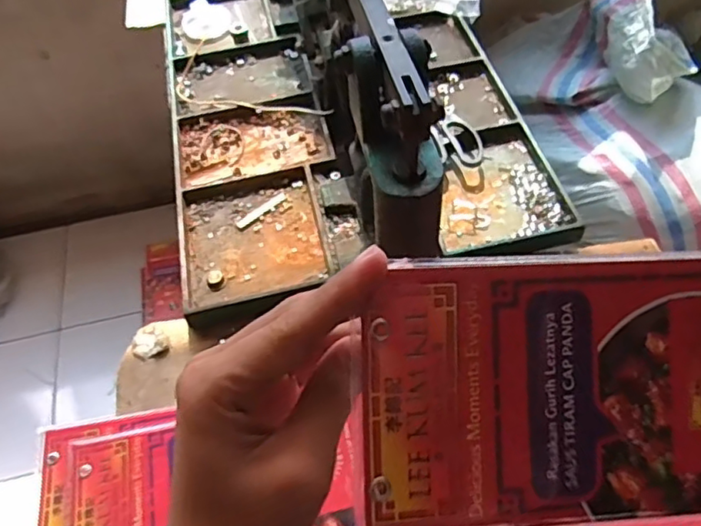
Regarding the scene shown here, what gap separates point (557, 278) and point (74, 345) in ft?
4.640

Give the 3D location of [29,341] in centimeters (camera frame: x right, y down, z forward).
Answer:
(-73.7, 18.0, 142.0)

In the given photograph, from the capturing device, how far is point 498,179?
0.591 metres

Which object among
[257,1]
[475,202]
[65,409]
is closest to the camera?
[475,202]

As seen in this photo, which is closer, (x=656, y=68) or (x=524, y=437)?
(x=524, y=437)

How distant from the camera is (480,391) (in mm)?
242

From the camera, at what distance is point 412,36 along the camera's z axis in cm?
33.2

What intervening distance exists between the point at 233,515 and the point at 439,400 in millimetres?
87

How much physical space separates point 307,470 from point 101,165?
1.480 m

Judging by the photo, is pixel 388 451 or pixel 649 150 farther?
pixel 649 150

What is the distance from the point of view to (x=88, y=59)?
130.2 cm

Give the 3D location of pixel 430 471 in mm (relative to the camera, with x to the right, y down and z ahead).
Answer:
(32, 82, 241)

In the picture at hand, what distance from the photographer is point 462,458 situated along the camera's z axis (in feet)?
0.795

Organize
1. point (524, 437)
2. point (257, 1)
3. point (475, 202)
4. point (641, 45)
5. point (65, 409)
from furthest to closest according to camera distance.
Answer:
1. point (65, 409)
2. point (641, 45)
3. point (257, 1)
4. point (475, 202)
5. point (524, 437)

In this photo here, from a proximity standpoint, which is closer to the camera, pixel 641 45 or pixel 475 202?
pixel 475 202

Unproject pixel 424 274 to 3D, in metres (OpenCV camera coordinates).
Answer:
(0.029, 0.004, 0.237)

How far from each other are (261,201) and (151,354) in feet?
0.581

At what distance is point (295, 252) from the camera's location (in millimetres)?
555

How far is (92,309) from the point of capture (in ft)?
4.925

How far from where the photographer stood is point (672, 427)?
0.250 m

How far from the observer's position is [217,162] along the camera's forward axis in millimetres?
636

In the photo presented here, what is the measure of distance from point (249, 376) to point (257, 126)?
484 millimetres

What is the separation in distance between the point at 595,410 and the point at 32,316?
147.1 centimetres
